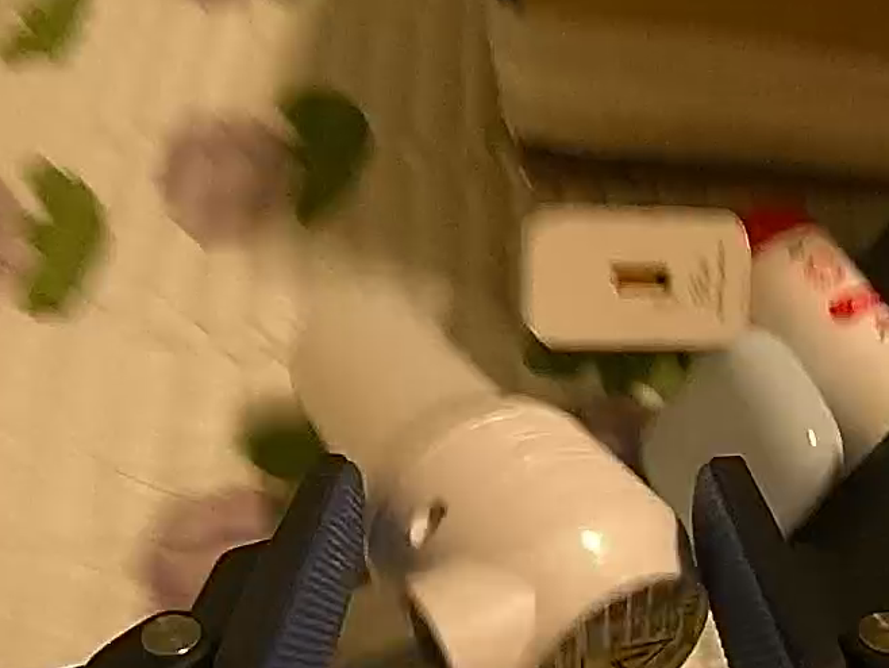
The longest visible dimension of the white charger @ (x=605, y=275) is 0.05 m.
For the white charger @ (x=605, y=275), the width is 0.03 m.
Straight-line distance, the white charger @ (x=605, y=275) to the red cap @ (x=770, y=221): 0.06 m.
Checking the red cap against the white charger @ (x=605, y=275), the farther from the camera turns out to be the red cap.
